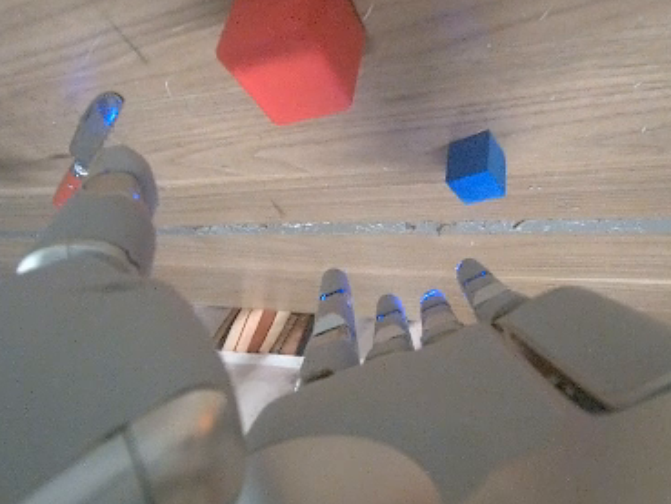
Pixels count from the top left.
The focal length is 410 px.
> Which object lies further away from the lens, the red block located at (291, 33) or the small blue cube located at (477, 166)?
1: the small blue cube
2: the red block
1
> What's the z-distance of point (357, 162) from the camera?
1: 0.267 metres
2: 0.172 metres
1
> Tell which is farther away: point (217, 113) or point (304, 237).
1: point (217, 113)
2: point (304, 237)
2
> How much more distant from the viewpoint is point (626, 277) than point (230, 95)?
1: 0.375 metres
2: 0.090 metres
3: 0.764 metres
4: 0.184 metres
2
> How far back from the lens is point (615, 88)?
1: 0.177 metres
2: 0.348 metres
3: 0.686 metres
1
